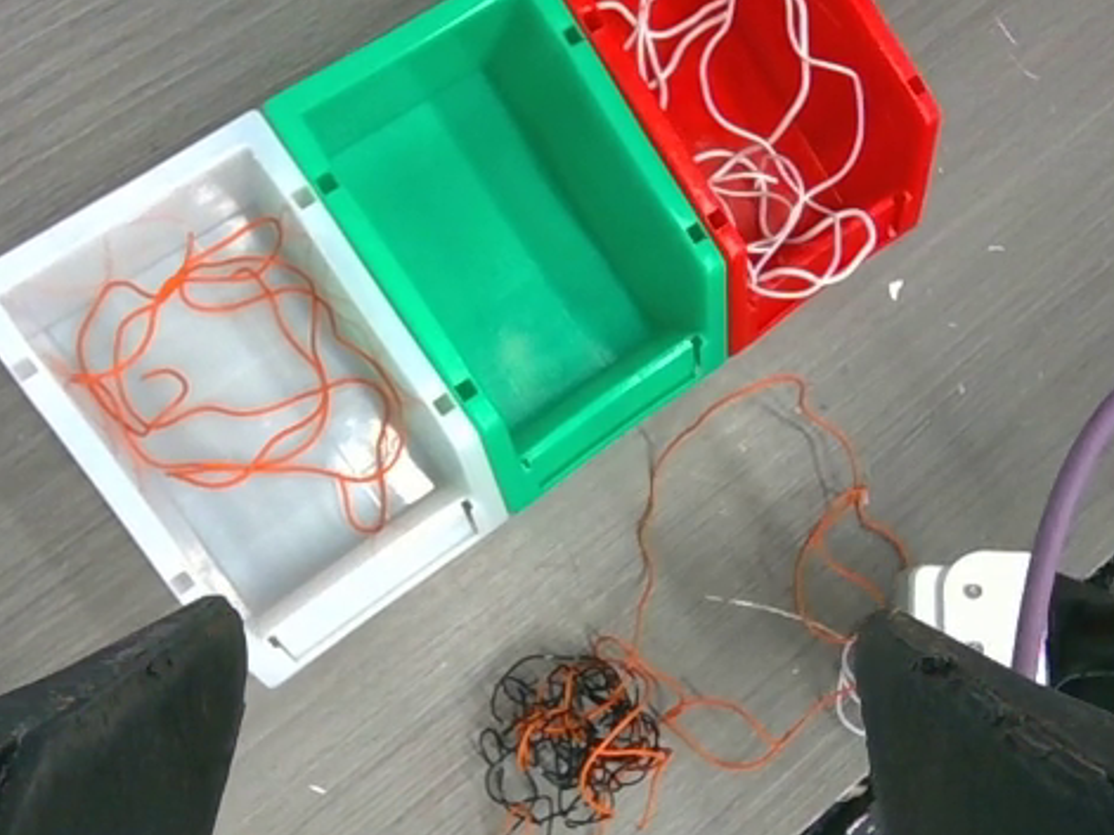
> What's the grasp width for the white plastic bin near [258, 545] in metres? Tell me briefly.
Somewhere near 0.119 m.
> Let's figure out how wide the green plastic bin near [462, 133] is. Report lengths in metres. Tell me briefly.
roughly 0.118 m
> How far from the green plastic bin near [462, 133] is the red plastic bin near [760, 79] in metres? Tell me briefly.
Close to 0.141 m.
